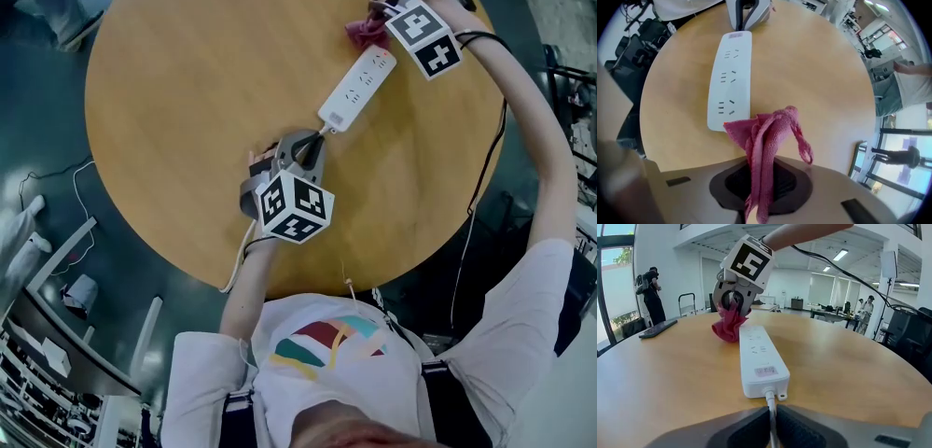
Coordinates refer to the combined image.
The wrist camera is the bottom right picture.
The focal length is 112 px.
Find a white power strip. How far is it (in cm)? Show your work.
Location: (759, 361)
Opposite edges: (740, 362), (784, 362)
Size in the image = 784 − 740 = 44 px
Real size ≈ 5.9 cm
Distance = focal length × real size ÷ size in the image = 112 × 5.9 ÷ 44 = 15.0 cm
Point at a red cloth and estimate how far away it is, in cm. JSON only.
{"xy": [730, 324], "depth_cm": 23.8}
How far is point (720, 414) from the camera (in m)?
0.106
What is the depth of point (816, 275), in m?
4.288
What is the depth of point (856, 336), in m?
0.390
